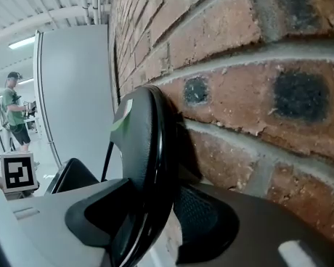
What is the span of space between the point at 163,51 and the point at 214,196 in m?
0.183

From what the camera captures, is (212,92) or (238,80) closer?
(238,80)

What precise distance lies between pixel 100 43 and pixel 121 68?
0.336 meters

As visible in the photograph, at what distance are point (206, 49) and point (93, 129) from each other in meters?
0.811

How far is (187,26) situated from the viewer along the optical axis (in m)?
0.087

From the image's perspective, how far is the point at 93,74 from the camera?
1.870 feet

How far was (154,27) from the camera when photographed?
138 millimetres

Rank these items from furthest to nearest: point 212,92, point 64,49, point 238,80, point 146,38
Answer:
point 64,49 → point 146,38 → point 212,92 → point 238,80

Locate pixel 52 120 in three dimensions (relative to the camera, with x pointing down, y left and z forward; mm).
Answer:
(-80, 765, 503)

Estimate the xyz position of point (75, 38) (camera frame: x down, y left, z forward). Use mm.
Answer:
(-642, 592, 422)

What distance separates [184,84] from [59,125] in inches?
33.84

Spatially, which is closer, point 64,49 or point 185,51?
point 185,51

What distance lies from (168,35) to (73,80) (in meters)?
0.759

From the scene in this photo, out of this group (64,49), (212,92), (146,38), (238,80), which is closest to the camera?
(238,80)

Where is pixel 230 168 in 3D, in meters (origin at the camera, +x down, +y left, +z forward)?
(0.029, -0.053, 0.085)

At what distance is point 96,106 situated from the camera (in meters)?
0.643

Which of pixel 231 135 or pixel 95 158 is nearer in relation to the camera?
pixel 231 135

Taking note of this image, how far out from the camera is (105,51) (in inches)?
22.16

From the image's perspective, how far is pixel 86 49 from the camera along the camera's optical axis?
49.2cm

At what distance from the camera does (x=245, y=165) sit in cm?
7.4

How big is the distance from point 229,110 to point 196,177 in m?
0.096

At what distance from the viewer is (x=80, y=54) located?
486 millimetres

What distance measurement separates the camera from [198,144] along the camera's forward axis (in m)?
0.117
